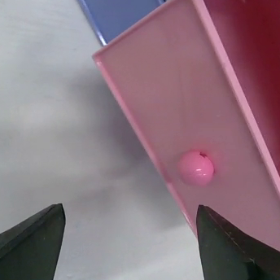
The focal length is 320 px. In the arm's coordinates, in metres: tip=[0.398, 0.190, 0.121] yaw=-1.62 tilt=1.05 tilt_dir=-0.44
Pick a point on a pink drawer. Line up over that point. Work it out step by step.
Pink drawer: pixel (240, 118)
Spot straight below the gripper: (53, 204)
Offset right in the image: about 0.028 m
Offset up in the image: about 0.040 m
Image right, in the arm's axes = (cos(yaw), sin(yaw)) = (cos(-1.62), sin(-1.62)) = (-0.049, -0.999)
Image up, in the arm's axes = (-sin(yaw), cos(yaw)) = (0.999, -0.049)
Move = offset right * image right + offset up * image up = 0.028 * (-0.049, -0.999) + 0.040 * (0.999, -0.049) = (0.039, -0.030) m
Goal = tip + move = (0.398, 0.190) + (0.039, -0.030) = (0.437, 0.160) m
Length of the move = sqrt(0.039^2 + (-0.030)^2) = 0.049 m
Already lined up (within 0.02 m)? 0.049 >= 0.02, so no
